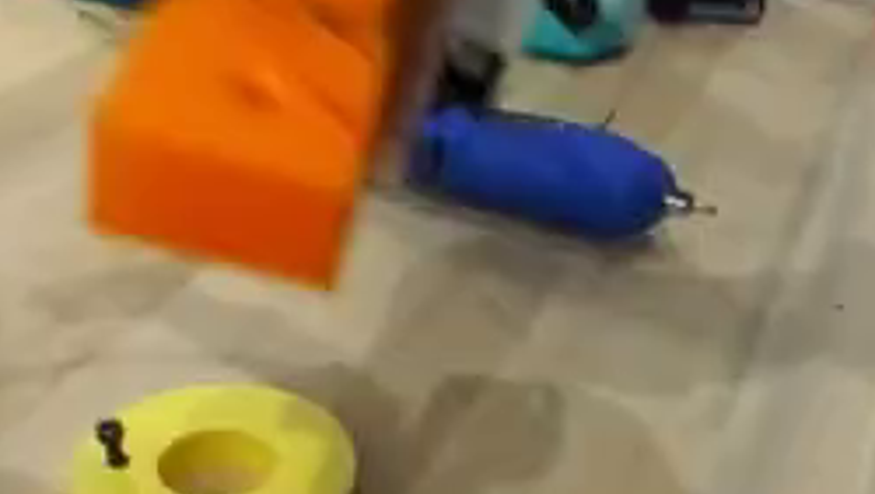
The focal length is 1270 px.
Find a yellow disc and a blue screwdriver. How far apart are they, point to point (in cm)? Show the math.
Yellow disc: pixel (215, 478), depth ~ 42.6 cm
Blue screwdriver: pixel (544, 166), depth ~ 57.1 cm
Difference across the image ~ 16.9 cm
Depth difference = 57.1 - 42.6 = 14.5 cm
Distance = sqrt(difference across the image**2 + depth difference**2) = sqrt(16.9**2 + 14.5**2) = 22.3 cm
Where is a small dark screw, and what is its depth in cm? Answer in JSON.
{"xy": [113, 446], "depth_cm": 40.0}
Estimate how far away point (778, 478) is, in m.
0.460
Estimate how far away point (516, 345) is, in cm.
51.3
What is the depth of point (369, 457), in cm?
44.6
